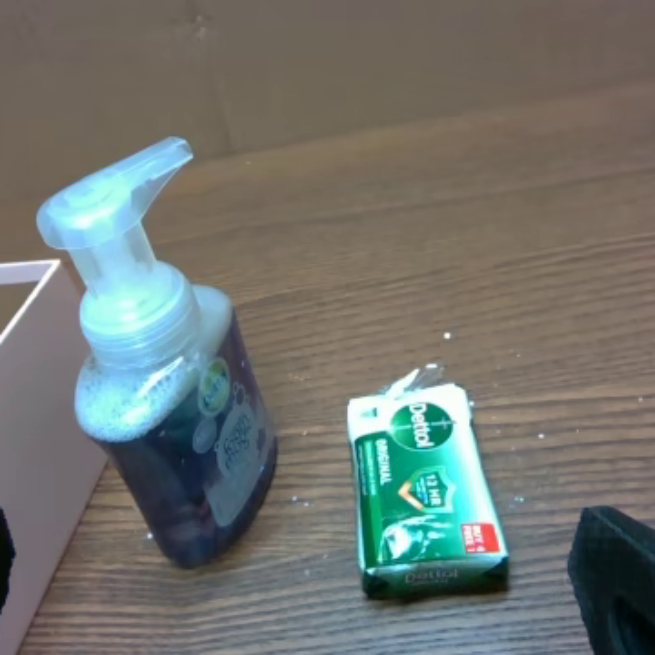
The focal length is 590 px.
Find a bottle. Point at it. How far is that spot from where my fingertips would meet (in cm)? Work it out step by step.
Where the fingertips would meet: at (281, 542), depth ≈ 9.5 cm
Bottle: at (171, 412), depth ≈ 21.2 cm
Forward = object depth − fingertip depth = 21.2 − 9.5 = 11.7 cm
Right of the fingertips ≈ -3.9 cm
Down from the fingertips ≈ -0.4 cm
Straight-line distance = √(forward² + right² + down²) = √(11.7² + (-3.9)² + (-0.4)²) = 12.3 cm
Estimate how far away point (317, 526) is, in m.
0.267
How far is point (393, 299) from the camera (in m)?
0.378
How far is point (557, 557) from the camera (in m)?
0.234
